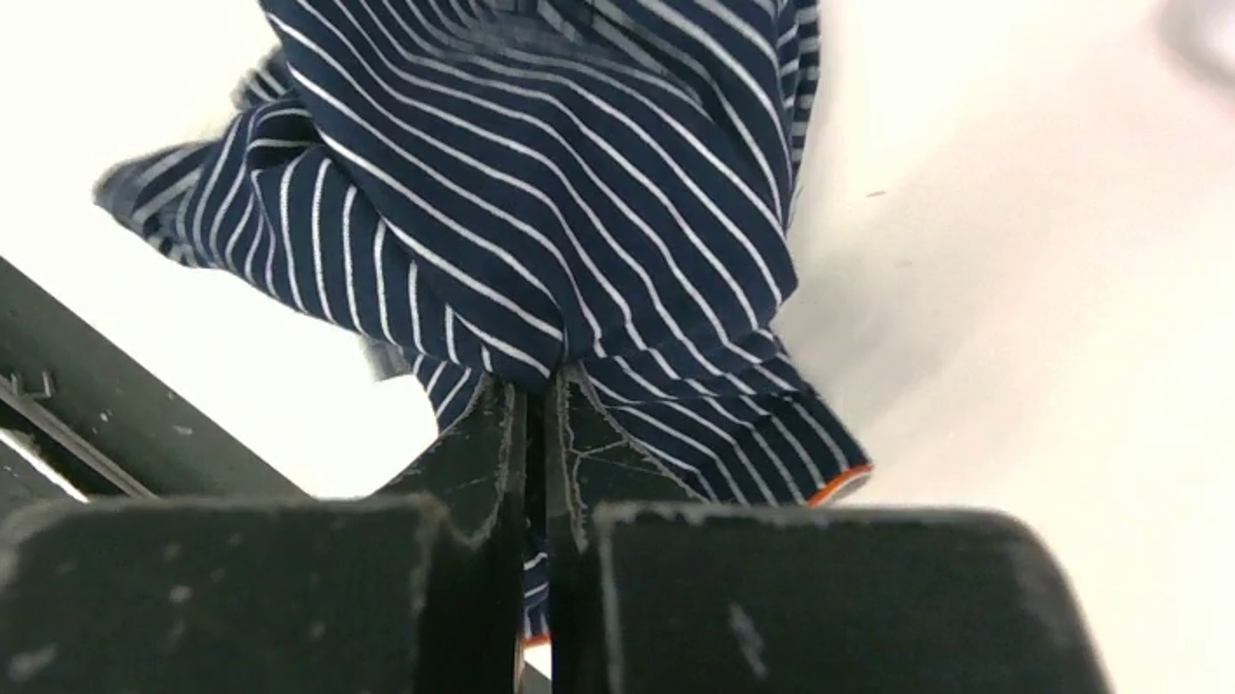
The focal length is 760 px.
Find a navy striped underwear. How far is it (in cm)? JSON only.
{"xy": [491, 180], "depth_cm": 14.6}
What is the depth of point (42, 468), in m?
0.239
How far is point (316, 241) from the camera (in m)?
0.146
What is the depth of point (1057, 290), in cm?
20.2
